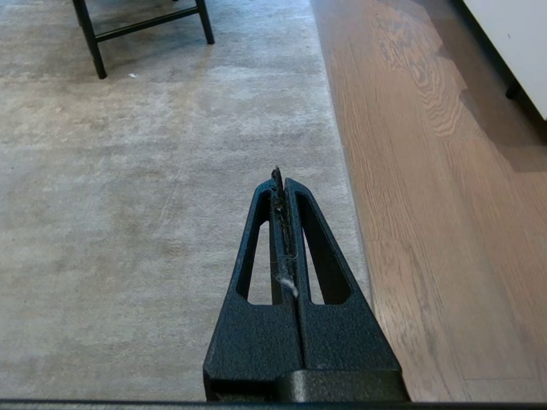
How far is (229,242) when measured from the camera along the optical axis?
2.808 feet

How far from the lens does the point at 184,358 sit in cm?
71.0

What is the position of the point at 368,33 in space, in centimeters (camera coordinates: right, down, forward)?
(34.0, -61.5, 135.5)

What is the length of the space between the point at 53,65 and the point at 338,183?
1083 mm

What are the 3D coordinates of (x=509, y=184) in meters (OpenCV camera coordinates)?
(0.592, -0.050, 0.963)

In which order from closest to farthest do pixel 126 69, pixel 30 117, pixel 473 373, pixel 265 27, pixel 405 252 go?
1. pixel 473 373
2. pixel 405 252
3. pixel 30 117
4. pixel 126 69
5. pixel 265 27

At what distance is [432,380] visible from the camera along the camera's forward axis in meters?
0.701

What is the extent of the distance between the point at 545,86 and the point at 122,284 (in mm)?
1106

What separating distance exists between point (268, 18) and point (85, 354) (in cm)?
128.7

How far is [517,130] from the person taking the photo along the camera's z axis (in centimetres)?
107.6

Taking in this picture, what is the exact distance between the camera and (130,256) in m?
0.837

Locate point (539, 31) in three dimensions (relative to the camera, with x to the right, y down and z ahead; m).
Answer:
(0.648, -0.426, 0.946)

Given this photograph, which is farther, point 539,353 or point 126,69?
point 126,69

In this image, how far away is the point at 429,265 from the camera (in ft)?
2.742

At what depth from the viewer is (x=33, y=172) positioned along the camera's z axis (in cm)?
98.1

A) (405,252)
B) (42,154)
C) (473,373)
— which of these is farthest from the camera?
(42,154)

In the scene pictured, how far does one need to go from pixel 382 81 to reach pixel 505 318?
77.0 cm

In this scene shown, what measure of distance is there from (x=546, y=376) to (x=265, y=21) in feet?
4.395

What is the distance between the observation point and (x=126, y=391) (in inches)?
26.62

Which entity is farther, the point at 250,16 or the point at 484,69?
the point at 250,16

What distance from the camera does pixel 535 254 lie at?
0.850m

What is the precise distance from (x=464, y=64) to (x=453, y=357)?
3.163 ft
